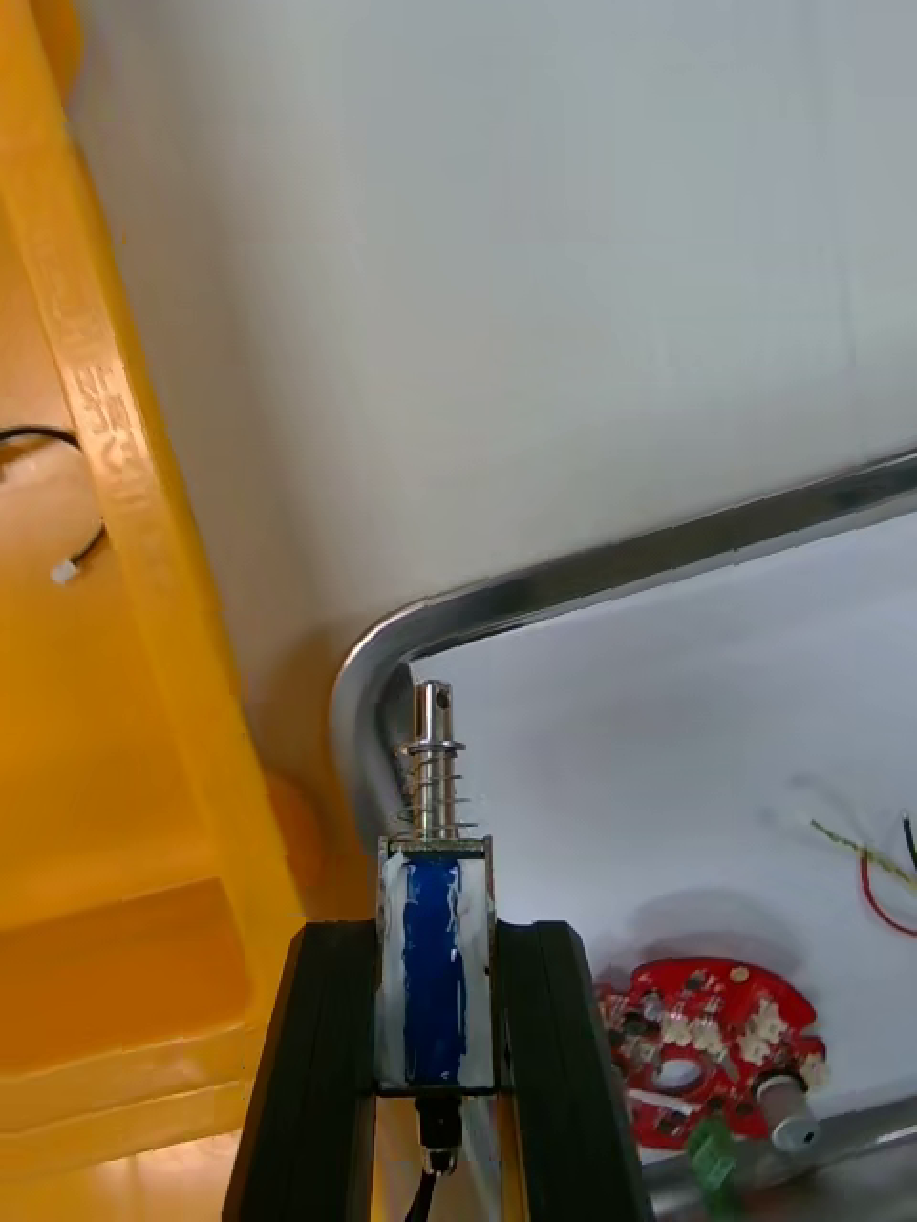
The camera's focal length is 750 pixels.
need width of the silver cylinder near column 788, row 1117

1.5 cm.

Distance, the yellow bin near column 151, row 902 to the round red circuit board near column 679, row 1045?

18.2 cm.

